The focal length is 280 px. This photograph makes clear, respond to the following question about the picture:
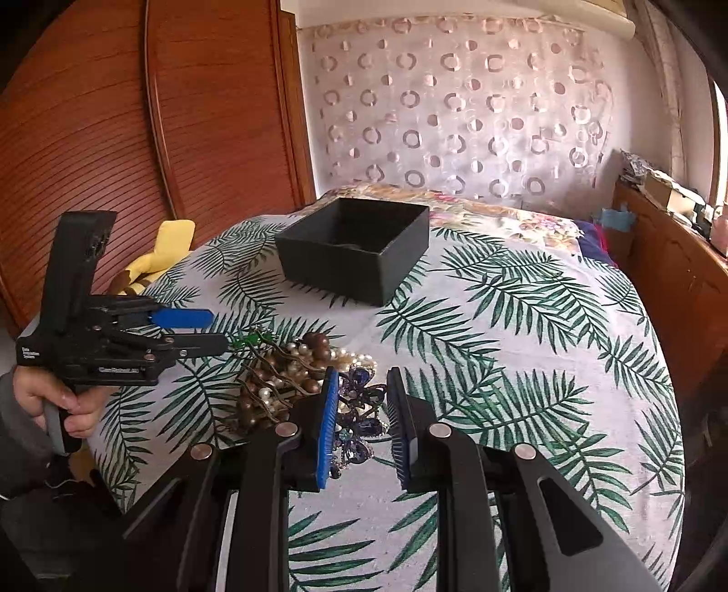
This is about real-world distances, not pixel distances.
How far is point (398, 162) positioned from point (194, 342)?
215.9 centimetres

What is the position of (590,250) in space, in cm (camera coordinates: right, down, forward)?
(94.9, -23.6, 86.3)

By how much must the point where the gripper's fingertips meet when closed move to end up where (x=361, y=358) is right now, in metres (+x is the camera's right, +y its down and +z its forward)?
(-0.002, 0.001, 0.072)

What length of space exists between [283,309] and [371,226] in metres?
0.158

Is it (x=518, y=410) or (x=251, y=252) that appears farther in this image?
(x=251, y=252)

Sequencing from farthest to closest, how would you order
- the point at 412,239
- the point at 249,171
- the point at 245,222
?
the point at 249,171
the point at 245,222
the point at 412,239

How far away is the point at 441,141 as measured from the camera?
1.727 meters

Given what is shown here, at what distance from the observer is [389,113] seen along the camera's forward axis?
5.672ft

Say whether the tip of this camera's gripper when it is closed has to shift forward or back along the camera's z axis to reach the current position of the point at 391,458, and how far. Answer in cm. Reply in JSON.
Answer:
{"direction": "forward", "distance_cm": 2.0}

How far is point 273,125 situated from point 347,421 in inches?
55.30

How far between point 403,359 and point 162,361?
0.171m

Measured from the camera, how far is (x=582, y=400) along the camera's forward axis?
0.499 feet

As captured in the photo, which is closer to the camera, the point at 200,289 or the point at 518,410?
the point at 518,410

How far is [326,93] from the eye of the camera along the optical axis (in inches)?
69.57

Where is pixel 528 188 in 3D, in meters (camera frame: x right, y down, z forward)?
(1.206, -0.864, 1.644)

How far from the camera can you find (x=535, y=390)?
169mm

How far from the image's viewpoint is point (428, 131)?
171.4cm

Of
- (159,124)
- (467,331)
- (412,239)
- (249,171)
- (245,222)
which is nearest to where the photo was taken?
(467,331)

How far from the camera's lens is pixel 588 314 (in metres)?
0.217

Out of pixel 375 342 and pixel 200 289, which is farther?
pixel 200 289

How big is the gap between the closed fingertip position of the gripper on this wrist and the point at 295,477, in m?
0.068

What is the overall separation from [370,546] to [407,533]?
0.069ft

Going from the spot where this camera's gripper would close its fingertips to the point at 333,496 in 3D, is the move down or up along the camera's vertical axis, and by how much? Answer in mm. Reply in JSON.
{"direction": "down", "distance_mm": 71}

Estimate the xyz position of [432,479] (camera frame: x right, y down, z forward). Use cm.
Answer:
(1.9, 4.8, 6.5)

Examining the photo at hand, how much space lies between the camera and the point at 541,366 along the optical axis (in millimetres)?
183

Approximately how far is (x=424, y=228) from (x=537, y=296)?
0.477ft

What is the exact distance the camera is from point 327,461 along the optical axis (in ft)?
0.245
